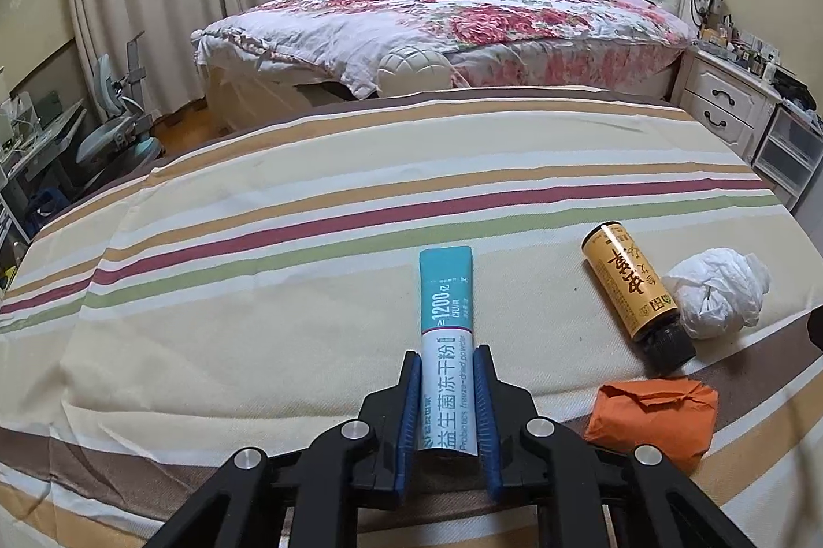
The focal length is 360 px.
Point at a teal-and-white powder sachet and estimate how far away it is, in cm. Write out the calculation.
Pixel: (447, 324)
Endpoints: (420, 352), (472, 351)
Span in the image = √((472 − 420)² + (352 − 351)²) = 52 px
True span ≈ 1.8 cm
Depth = focal length × true span / span in the image = 360 × 1.8 / 52 = 12.5 cm
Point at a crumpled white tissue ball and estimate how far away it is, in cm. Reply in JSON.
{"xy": [718, 290], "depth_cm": 11.6}
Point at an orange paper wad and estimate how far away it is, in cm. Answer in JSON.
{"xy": [652, 420], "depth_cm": 10.0}
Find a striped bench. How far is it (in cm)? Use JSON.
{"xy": [325, 209], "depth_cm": 18.4}
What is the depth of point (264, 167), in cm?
21.3
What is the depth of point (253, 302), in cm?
14.5
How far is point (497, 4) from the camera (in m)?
0.65
